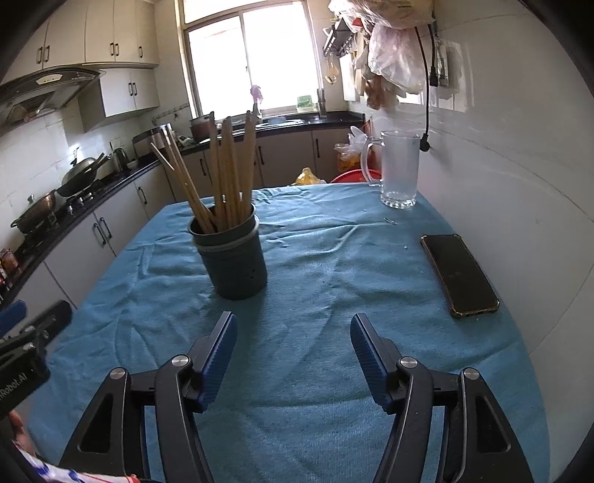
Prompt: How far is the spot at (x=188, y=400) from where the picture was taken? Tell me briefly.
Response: Around 6.0 cm.

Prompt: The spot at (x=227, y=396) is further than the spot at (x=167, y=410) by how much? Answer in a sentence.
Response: The spot at (x=227, y=396) is farther by 13.3 cm.

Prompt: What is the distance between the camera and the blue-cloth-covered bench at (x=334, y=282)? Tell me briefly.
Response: 28.7 cm from the camera.

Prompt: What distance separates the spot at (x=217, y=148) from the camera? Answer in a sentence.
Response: I'd say 24.5 cm.

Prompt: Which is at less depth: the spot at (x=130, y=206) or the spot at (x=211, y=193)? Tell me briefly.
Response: The spot at (x=130, y=206), I think.

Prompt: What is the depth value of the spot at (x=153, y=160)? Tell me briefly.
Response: Around 132.7 cm.

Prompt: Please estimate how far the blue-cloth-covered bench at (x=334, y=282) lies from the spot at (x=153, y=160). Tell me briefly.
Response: Approximately 166.4 cm.

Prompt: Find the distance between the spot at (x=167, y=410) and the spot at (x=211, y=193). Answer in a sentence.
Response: I get 168.6 cm.

